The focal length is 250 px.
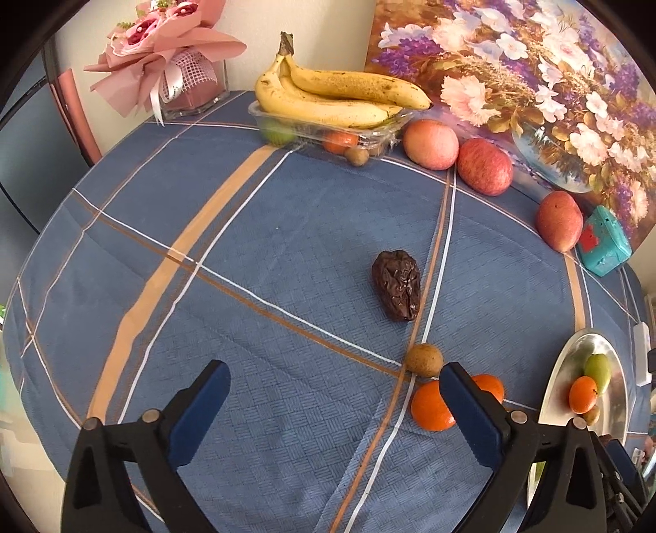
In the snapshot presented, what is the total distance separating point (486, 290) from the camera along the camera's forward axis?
20.3 centimetres

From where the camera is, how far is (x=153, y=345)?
0.548 ft

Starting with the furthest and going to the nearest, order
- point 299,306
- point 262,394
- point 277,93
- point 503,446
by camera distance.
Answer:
1. point 277,93
2. point 299,306
3. point 262,394
4. point 503,446

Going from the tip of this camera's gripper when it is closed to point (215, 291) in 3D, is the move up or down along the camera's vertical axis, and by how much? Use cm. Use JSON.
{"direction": "up", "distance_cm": 3.1}

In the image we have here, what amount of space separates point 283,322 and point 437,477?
0.555ft

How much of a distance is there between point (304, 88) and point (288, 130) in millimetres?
66

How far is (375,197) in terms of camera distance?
0.801ft

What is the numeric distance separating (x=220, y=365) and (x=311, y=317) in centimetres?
9.9

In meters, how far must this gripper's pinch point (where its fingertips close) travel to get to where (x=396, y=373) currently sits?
0.069

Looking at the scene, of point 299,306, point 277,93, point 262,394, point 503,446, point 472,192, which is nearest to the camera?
point 503,446

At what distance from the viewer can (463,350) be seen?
18.1 centimetres

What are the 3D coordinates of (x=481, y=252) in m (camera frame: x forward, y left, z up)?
(0.221, -0.151, 0.036)

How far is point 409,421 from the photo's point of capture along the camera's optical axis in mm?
156

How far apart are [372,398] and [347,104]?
0.284 meters

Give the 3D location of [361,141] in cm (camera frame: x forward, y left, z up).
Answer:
(23.9, -3.1, 15.8)

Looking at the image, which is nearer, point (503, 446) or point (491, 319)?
point (503, 446)

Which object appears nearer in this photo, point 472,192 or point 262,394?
point 262,394

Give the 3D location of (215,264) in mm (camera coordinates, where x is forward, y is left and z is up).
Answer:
(203, 101, 20)

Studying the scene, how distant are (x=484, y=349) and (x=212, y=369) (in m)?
0.201

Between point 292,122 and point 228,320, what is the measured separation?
8.72 inches

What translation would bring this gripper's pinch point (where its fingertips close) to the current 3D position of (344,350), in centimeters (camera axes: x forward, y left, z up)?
(4.8, -0.9, -1.1)

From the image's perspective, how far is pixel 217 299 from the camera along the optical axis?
0.620 feet

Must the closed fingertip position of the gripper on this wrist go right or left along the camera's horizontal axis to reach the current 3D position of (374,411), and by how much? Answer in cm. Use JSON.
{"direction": "right", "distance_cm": 3.0}

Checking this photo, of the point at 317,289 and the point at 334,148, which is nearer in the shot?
the point at 317,289

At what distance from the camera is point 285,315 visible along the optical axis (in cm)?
18.7

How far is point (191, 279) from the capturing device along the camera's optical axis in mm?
195

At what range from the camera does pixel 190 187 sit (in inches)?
9.69
